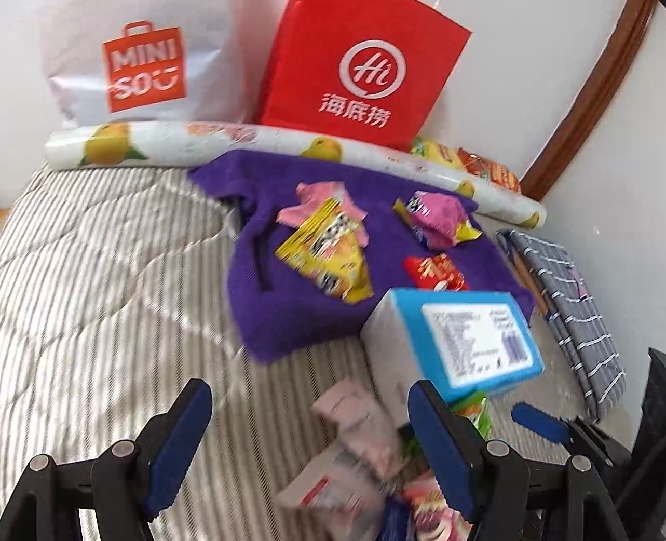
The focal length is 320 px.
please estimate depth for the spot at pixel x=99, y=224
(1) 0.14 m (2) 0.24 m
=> (2)
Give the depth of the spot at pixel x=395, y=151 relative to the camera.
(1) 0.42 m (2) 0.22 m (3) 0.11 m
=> (1)
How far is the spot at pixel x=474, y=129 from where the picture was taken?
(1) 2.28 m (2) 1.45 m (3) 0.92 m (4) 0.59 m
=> (4)
